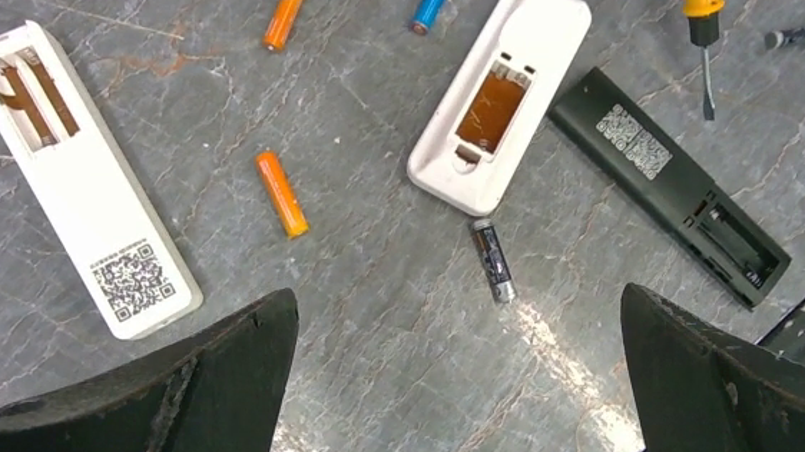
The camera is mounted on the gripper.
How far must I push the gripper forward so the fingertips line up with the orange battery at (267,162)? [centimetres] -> roughly 11.5 centimetres
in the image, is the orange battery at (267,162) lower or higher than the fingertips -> higher
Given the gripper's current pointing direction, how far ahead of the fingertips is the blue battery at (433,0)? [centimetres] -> roughly 19.9 centimetres
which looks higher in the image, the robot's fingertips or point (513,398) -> the robot's fingertips
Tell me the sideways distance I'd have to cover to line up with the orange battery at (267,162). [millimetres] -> 91 millimetres to the left
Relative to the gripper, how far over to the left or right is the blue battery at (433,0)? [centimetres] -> 1.3 centimetres to the left
